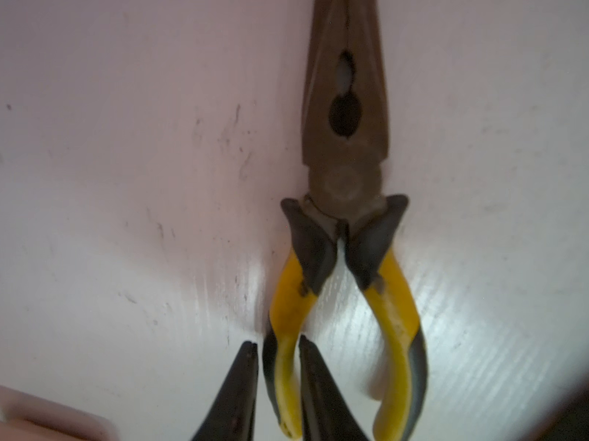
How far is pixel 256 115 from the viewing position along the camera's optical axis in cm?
7.1

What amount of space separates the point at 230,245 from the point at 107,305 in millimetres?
70

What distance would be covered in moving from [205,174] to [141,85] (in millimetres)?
30

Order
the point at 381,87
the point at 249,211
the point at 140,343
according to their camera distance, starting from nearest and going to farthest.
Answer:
the point at 381,87
the point at 249,211
the point at 140,343

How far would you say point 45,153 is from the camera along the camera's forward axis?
0.265 feet

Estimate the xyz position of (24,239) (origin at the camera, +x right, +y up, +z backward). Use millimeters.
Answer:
(-115, -8, -96)

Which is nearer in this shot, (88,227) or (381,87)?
(381,87)

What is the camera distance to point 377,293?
7.3cm

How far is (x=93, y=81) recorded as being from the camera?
70 mm

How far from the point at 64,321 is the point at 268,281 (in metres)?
0.11

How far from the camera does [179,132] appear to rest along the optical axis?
0.244ft

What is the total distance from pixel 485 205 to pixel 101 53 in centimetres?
11.8

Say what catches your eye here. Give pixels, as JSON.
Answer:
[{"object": "yellow pliers", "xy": [344, 172]}]

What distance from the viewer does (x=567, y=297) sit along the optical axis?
0.08m

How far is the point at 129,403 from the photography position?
0.13 metres

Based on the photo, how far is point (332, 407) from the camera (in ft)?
0.21

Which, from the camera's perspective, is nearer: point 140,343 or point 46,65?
point 46,65

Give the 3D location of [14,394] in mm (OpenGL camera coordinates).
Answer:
(-175, -102, -142)
